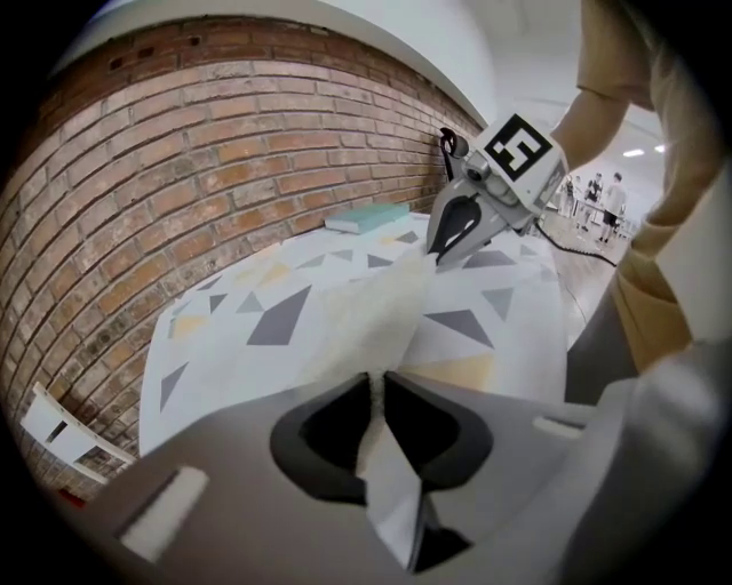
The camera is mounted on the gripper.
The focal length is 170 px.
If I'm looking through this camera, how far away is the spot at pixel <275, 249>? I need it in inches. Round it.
I'd estimate 16 in.
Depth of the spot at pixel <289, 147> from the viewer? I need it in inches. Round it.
The spot at pixel <289, 147> sits about 14 in away.
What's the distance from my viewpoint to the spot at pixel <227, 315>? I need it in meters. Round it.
Somewhere near 0.22 m.
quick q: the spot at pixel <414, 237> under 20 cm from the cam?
no
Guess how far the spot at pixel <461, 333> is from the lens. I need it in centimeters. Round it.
The spot at pixel <461, 333> sits about 16 cm away.
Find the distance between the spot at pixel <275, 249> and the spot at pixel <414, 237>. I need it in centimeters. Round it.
About 36 cm.
